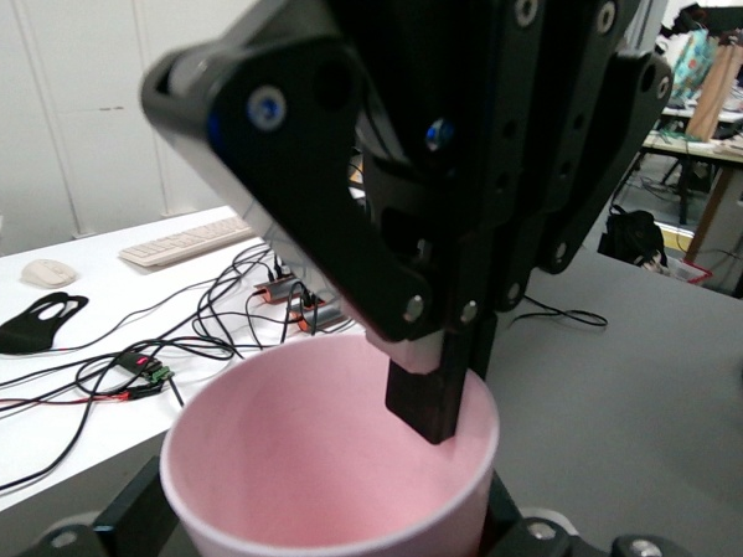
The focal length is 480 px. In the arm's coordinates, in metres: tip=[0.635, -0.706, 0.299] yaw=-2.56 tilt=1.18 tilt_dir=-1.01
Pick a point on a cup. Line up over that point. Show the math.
Cup: at (323, 479)
Spot straight below the gripper: (319, 523)
Error right in the picture ≈ 0.001 m
Error up in the picture ≈ 0.009 m
Picture right, in the arm's axes = (cos(yaw), sin(yaw)) = (cos(-2.56), sin(-2.56)) = (-0.836, -0.549)
Picture up, in the arm's axes = (-sin(yaw), cos(yaw)) = (0.549, -0.836)
Move = error right · picture right + error up · picture up = 0.001 · (-0.836, -0.549) + 0.009 · (0.549, -0.836) = (0.004, -0.008) m
Target = tip + move = (0.635, -0.706) + (0.004, -0.008) = (0.639, -0.714) m
Length of the move = √(0.004² + (-0.008)²) = 0.009 m
Lined up to begin with (within 0.02 m)? 0.009 < 0.02, so yes
